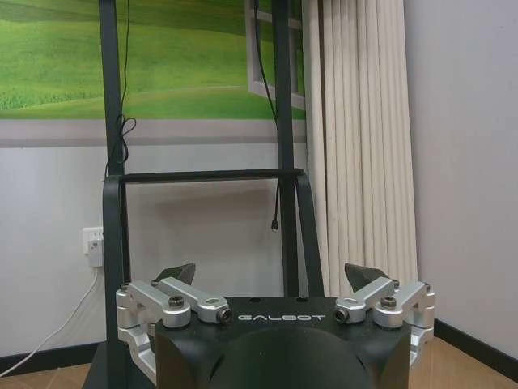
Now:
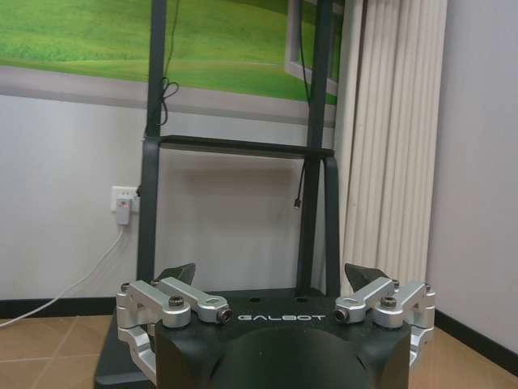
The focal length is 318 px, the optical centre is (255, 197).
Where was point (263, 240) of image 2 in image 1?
[246, 265]
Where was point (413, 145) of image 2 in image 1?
[387, 151]
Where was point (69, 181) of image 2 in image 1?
[37, 228]
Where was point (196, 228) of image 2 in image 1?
[175, 261]
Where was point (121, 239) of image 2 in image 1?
[96, 282]
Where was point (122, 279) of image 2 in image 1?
[101, 324]
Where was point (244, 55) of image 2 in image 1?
[206, 80]
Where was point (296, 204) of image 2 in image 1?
[273, 226]
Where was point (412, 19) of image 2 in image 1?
[370, 26]
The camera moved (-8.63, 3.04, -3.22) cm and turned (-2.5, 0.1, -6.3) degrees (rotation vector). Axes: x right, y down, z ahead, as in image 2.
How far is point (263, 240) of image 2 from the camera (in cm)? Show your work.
Match in image 1: (246, 265)
Lens distortion: small
Corrected for the turn = (246, 265) rotated by (2.5, -0.1, 6.3) degrees = (239, 249)
Disparity in x = 239 - 263 = -24 px
Pixels from centre = 239 - 255 = -16 px
Depth = (focal length * move right - pixels from centre * move ahead) / disparity = (318 * (-8.63) - (-16) * (-3.22)) / (-24) = (-2744.34 - 51.52) / (-24) = -2795.86 / (-24) = 116.5 cm
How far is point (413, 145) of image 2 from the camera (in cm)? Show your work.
Match in image 1: (387, 151)
Lens distortion: small
Corrected for the turn = (387, 151) rotated by (2.5, -0.1, 6.3) degrees = (392, 152)
Disparity in x = 392 - 413 = -21 px
Pixels from centre = 392 - 255 = 137 px
Depth = (focal length * move right - pixels from centre * move ahead) / disparity = (318 * (-8.63) - 137 * (-3.22)) / (-21) = (-2744.34 - (-441.14)) / (-21) = -2303.2 / (-21) = 109.7 cm
